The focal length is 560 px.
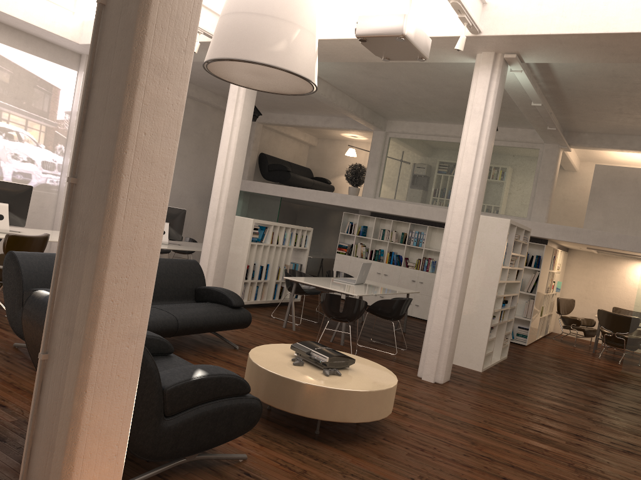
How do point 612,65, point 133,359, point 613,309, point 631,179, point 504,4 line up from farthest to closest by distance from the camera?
1. point 613,309
2. point 631,179
3. point 612,65
4. point 504,4
5. point 133,359

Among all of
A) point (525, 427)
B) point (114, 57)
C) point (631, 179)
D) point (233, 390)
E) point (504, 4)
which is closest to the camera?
point (114, 57)

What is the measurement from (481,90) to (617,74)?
2680 millimetres

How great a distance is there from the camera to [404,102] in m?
13.6

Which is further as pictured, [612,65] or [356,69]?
[356,69]

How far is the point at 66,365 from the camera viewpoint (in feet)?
9.45

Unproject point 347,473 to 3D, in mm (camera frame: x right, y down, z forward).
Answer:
(233, 1999, 4747)

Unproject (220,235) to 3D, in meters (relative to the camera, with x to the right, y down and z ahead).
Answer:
(-1.94, -0.08, 10.72)

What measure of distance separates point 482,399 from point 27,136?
10.9 meters

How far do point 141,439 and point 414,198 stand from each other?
12760mm

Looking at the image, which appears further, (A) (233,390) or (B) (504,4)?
(B) (504,4)

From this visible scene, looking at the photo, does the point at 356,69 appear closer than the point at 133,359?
No

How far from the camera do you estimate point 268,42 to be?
601cm

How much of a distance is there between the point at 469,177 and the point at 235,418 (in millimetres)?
5359

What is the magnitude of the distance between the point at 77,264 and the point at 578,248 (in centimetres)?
1530

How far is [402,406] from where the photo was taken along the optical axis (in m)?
6.90

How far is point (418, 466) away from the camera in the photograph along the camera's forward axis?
5.16 metres

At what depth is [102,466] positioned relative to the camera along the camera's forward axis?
9.92 ft

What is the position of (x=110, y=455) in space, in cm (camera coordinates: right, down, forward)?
(-116, 119, 305)

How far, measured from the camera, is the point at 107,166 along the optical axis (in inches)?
111

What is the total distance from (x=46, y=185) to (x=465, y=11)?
1030 cm

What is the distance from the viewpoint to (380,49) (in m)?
5.88

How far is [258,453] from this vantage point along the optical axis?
4.83 meters
